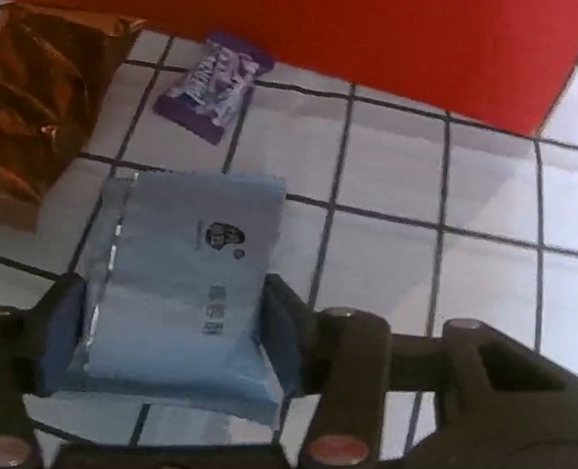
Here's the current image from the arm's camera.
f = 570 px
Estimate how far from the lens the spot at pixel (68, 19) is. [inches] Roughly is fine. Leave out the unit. 7
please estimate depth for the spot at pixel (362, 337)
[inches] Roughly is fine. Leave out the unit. 4
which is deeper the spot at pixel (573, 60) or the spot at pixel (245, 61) spot at pixel (245, 61)
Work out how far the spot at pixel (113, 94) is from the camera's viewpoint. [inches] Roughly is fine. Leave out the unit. 8
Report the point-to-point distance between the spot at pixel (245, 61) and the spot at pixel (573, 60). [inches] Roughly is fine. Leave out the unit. 5
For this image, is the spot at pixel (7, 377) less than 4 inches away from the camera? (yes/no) yes
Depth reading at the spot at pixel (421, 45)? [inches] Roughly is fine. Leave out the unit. 7
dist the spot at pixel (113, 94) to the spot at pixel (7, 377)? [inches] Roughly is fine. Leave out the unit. 6
